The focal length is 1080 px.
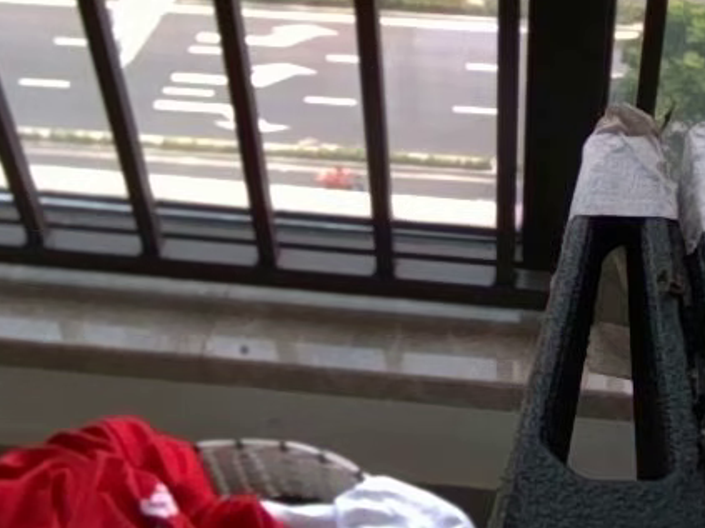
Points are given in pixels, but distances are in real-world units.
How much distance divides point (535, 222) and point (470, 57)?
19.3cm

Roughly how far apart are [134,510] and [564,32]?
544 millimetres

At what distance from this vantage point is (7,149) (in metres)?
1.168

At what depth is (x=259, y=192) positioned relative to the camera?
1.133 meters

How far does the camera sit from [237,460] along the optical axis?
1019 mm

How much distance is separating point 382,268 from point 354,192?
0.286 feet

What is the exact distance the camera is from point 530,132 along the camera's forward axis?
1.046 m

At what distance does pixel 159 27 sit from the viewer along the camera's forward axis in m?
1.064

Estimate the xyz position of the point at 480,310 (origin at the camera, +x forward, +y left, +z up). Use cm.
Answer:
(117.7, -14.1, -5.0)

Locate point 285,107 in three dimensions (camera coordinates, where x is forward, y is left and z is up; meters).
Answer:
(1.104, 0.063, 0.157)

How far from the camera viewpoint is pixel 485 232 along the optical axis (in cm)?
118.6

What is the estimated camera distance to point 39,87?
1.149 metres

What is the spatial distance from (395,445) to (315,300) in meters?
0.189

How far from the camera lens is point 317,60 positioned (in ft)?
3.457

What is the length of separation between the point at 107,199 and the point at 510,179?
44.9cm

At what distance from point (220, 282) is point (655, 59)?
54.2 centimetres

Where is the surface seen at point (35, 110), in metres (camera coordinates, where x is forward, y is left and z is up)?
(1.177, 0.314, 0.159)

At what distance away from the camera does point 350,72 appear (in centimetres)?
105.6
